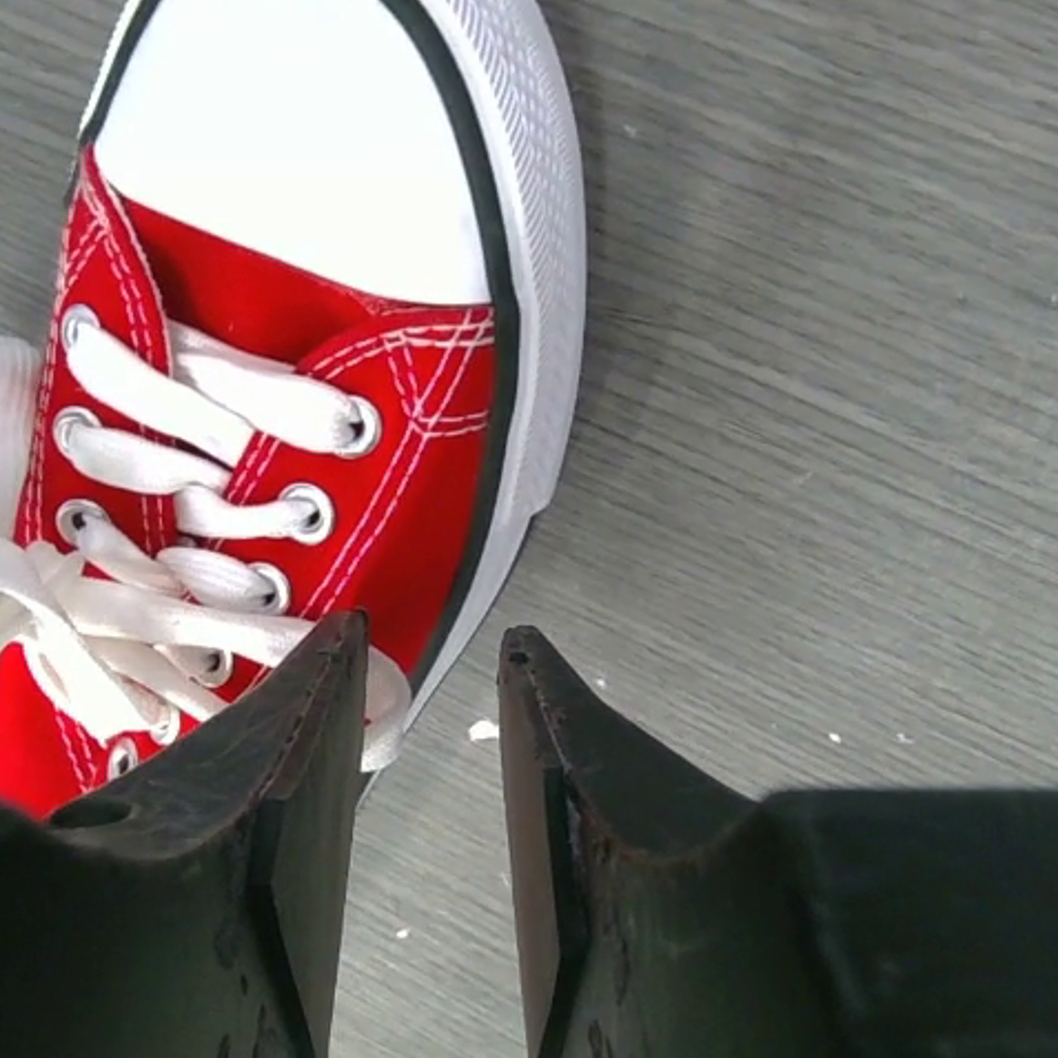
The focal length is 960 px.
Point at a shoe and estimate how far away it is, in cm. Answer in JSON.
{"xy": [267, 449], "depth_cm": 15.0}
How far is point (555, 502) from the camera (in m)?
0.183
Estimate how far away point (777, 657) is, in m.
0.180
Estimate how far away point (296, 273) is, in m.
0.140
